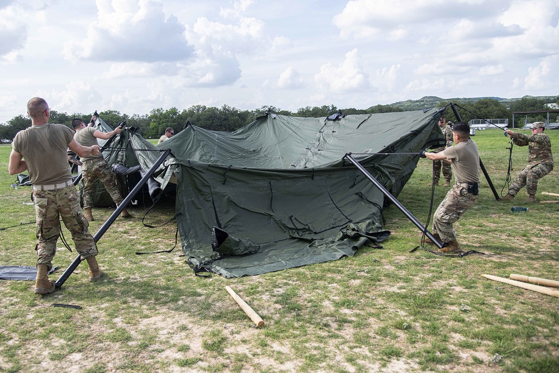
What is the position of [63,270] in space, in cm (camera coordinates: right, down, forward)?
(-276, 107, 493)

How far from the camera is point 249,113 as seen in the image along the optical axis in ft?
133

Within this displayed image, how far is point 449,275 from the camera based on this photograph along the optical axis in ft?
14.8

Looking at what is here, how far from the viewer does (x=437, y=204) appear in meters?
8.37

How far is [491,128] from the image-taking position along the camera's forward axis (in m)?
59.7

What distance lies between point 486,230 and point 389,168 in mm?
2034

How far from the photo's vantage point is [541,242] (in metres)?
5.64

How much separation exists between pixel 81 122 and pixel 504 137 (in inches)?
1347

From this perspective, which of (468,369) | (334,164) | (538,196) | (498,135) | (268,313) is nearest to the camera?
(468,369)

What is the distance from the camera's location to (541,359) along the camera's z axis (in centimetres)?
286

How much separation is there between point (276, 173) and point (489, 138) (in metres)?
31.4

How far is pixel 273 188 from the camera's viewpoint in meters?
6.44

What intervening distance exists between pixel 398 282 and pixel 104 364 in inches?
121

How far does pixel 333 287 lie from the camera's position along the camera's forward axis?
4.30m

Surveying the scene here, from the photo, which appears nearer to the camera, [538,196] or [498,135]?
[538,196]

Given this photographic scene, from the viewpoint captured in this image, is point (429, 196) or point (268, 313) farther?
point (429, 196)

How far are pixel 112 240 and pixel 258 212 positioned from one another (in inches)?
95.6

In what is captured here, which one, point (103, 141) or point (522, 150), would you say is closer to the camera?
point (103, 141)

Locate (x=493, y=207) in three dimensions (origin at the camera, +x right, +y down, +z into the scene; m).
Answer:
(4.41, 0.43, 7.95)

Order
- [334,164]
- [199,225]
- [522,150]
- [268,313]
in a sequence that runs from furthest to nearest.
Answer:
[522,150]
[334,164]
[199,225]
[268,313]

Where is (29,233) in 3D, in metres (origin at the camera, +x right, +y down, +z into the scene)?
(-4.29, 0.81, 6.63)

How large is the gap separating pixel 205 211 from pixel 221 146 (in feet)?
11.1

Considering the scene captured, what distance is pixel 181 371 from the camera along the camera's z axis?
9.43 feet
